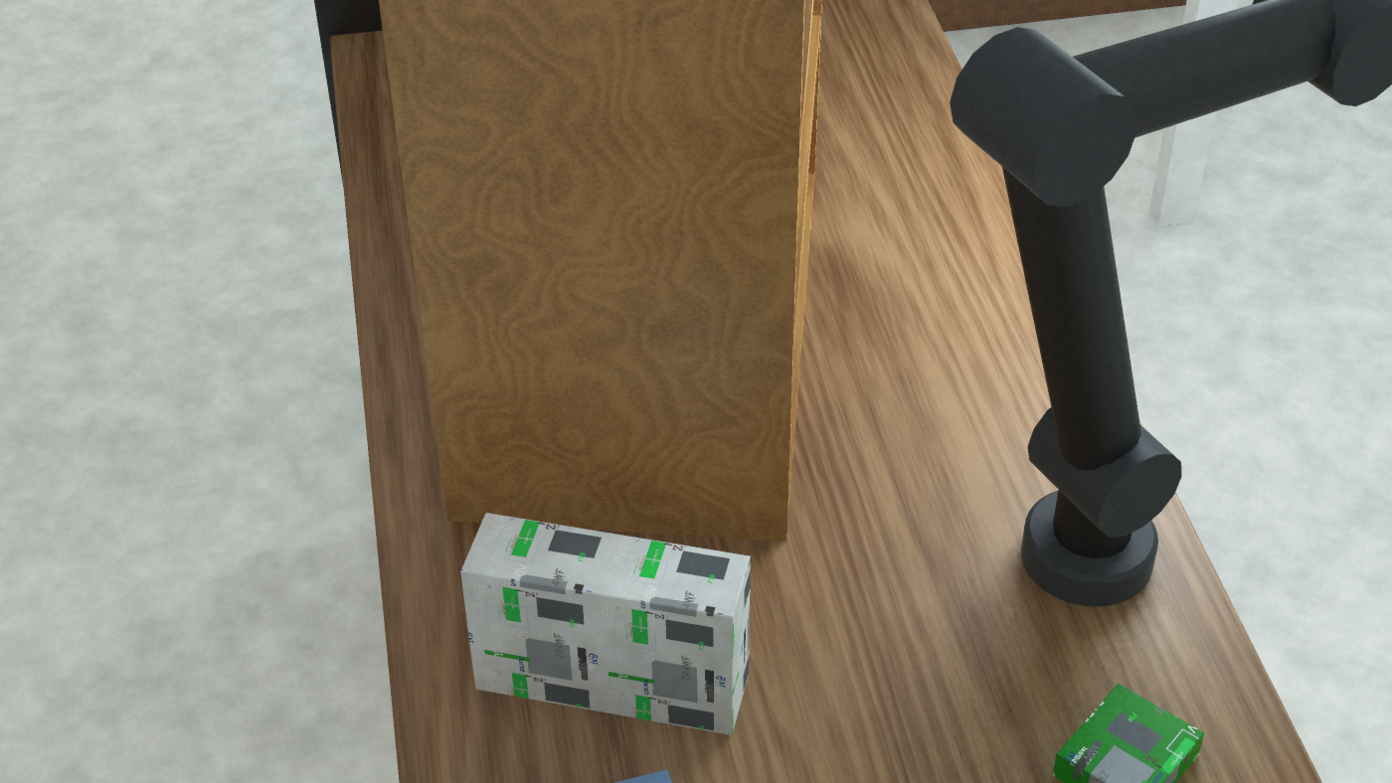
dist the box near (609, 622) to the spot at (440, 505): 0.28 m
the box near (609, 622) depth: 1.42 m
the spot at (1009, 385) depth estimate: 1.76 m
